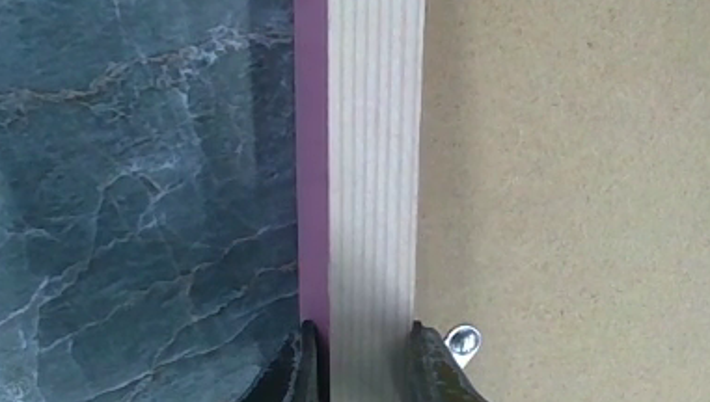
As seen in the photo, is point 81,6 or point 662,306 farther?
point 662,306

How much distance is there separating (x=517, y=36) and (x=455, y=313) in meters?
0.055

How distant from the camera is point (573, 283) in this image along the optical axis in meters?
0.166

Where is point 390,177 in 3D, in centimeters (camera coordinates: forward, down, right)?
(13.2, -0.4, 0.6)

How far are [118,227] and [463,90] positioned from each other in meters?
0.065

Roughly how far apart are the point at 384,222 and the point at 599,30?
55mm

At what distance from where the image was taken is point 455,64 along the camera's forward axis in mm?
143

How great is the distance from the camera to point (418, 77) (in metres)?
0.129

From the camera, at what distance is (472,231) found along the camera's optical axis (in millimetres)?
155

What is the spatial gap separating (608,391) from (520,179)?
5.9cm

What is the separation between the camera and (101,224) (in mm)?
137

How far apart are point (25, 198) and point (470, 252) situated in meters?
0.080

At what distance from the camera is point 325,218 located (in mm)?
133

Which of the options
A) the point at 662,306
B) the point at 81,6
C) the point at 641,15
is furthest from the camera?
the point at 662,306

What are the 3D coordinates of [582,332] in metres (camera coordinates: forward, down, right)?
(0.171, 0.028, 0.049)

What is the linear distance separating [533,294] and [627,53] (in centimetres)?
5.1

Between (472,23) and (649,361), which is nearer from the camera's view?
(472,23)

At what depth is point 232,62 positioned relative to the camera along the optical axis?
0.136 meters

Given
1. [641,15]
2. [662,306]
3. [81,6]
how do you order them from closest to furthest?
[81,6] → [641,15] → [662,306]

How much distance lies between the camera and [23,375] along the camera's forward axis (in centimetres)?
14.1

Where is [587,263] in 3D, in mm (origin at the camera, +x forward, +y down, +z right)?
(165, 13, 48)

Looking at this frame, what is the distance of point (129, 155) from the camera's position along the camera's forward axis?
0.136 metres
